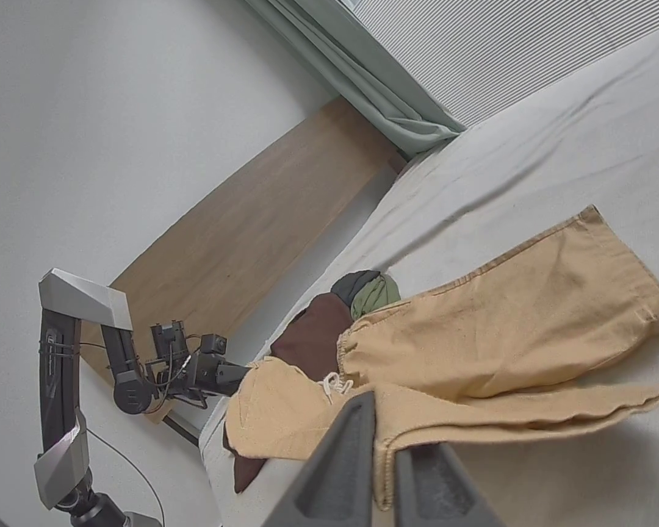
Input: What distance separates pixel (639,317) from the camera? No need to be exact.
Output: Depth: 19 cm.
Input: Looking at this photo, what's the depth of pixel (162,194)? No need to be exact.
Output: Estimated at 105 cm.
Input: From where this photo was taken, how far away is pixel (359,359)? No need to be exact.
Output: Pixel (359,359) sits about 49 cm away.
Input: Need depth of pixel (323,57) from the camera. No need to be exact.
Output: Looks like 121 cm.
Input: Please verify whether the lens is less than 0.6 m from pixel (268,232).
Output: nope
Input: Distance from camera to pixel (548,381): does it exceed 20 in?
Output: nope
